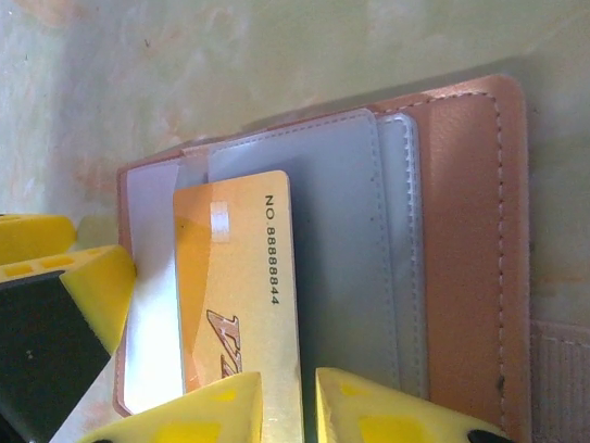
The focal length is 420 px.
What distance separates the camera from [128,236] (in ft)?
0.58

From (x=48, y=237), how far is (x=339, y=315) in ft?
0.61

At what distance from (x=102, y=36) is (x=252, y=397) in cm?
18.8

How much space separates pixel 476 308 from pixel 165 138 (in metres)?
0.12

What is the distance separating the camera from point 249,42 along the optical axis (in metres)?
0.12

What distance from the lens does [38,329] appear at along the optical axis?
126mm

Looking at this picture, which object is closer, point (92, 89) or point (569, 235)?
point (569, 235)

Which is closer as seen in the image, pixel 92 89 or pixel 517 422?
pixel 517 422

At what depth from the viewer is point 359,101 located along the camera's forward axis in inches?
3.81

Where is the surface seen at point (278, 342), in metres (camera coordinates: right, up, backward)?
(-0.004, -0.028, -0.099)

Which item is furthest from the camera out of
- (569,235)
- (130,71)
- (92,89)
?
(92,89)

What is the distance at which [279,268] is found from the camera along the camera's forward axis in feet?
0.32

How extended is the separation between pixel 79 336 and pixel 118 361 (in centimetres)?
6.0

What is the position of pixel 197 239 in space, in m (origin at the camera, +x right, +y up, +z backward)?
(-0.028, -0.005, -0.121)

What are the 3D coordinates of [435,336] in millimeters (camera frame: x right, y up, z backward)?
(28, -23, -84)

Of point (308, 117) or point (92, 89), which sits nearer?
point (308, 117)

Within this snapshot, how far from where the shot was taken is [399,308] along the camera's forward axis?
86 millimetres

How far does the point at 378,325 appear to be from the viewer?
0.292 feet

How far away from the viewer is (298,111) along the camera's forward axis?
0.11 metres

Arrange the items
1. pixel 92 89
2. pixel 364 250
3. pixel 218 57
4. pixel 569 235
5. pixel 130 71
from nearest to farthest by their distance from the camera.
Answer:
pixel 569 235 < pixel 364 250 < pixel 218 57 < pixel 130 71 < pixel 92 89

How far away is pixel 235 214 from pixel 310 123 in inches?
1.16

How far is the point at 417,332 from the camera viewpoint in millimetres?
85

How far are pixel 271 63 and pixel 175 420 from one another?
0.09 meters
